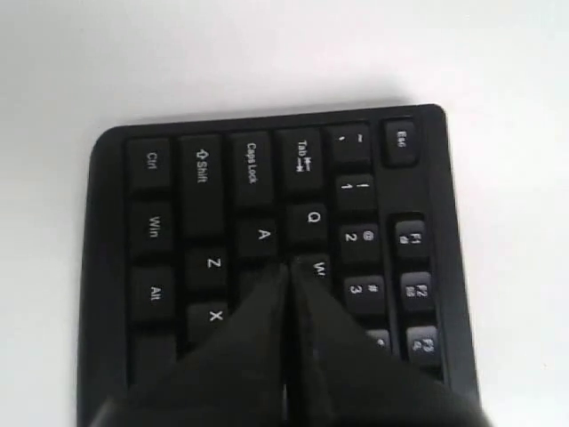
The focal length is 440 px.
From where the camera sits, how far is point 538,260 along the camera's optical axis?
7.29 inches

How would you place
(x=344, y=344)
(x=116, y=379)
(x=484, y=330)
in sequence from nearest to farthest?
1. (x=344, y=344)
2. (x=116, y=379)
3. (x=484, y=330)

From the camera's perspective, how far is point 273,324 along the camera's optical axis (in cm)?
8.4

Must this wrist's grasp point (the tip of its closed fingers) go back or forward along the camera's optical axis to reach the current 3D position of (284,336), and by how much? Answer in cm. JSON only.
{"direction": "back", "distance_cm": 2.7}

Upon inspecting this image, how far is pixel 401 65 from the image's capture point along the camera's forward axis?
195mm

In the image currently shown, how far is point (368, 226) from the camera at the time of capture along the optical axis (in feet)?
0.526

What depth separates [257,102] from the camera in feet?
0.618

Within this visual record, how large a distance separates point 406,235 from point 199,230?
0.248 feet

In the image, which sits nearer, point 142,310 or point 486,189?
point 142,310

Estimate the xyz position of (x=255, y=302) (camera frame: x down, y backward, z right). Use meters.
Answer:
(0.023, -0.092, -0.006)

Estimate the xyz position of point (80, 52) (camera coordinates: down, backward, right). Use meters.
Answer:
(-0.060, -0.187, -0.086)

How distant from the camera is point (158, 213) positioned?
161 mm

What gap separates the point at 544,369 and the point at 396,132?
115mm

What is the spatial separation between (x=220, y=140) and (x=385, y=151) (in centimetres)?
6.2

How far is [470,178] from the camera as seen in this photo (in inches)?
7.43

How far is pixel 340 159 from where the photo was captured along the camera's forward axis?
0.164 m

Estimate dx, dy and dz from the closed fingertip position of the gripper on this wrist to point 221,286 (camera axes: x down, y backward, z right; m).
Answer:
(-0.001, -0.037, -0.024)

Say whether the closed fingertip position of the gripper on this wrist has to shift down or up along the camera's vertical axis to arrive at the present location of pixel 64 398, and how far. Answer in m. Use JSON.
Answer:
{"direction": "down", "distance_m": 0.043}

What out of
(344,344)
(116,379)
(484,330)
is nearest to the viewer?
(344,344)

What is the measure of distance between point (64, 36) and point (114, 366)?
13.5 cm

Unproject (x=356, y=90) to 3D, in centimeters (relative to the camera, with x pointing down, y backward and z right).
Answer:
(-4.6, -19.2, 3.2)

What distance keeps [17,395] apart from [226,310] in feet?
0.288

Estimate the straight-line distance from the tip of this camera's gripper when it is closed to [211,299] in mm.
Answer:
46

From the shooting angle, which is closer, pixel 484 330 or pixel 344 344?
pixel 344 344

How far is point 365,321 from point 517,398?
78mm

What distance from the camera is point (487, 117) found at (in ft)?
0.633
